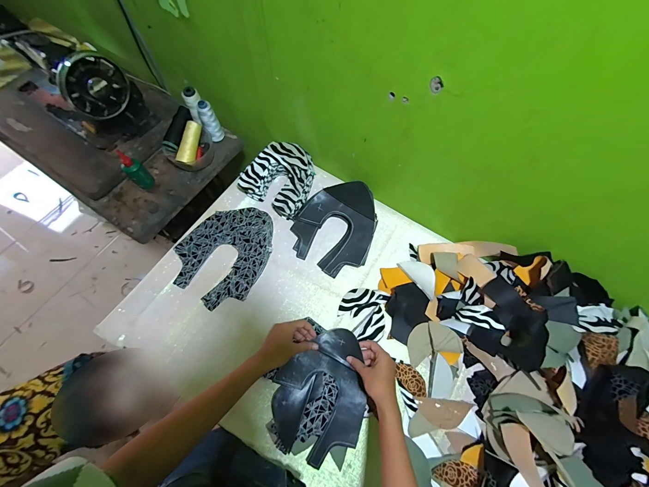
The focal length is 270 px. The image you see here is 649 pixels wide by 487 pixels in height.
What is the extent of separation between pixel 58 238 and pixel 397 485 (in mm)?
1785

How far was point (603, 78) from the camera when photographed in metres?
0.295

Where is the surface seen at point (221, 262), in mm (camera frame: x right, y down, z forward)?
(-238, 44, 634)

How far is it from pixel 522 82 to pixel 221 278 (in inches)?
24.61

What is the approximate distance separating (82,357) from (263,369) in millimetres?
897

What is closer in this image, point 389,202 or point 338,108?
point 338,108

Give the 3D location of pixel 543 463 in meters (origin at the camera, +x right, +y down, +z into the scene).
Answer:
(0.368, 0.370, 0.461)

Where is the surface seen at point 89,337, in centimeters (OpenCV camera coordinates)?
(-103.6, 41.6, 120.9)

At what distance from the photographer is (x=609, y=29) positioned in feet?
0.885

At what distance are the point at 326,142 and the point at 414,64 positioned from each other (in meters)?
0.281

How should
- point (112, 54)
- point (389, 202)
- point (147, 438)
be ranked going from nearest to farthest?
point (147, 438)
point (389, 202)
point (112, 54)

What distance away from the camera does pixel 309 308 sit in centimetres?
60.9

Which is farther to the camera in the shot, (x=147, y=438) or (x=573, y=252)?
(x=573, y=252)

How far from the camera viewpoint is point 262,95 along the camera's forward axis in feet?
2.207

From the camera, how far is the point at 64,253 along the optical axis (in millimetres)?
1376

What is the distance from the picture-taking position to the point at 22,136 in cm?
73.1

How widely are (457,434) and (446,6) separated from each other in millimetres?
682

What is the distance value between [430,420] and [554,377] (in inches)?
9.16

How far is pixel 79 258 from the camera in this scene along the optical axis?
138.0 cm

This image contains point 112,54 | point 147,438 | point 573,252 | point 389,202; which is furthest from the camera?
point 112,54

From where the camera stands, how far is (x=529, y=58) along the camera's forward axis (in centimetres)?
32.1

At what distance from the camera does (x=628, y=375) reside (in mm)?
431

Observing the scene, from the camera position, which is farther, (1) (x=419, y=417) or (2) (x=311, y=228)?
(2) (x=311, y=228)
